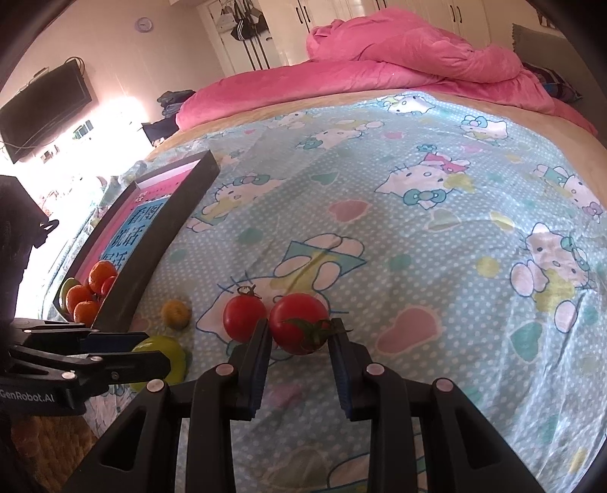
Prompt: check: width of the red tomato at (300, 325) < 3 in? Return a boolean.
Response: true

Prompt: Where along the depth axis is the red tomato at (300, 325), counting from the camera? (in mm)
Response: 101

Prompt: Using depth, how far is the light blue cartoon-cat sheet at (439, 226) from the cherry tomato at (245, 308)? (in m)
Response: 0.153

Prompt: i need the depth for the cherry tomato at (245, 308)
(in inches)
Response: 5.6

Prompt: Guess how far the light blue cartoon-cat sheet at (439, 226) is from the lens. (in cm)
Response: 15.5

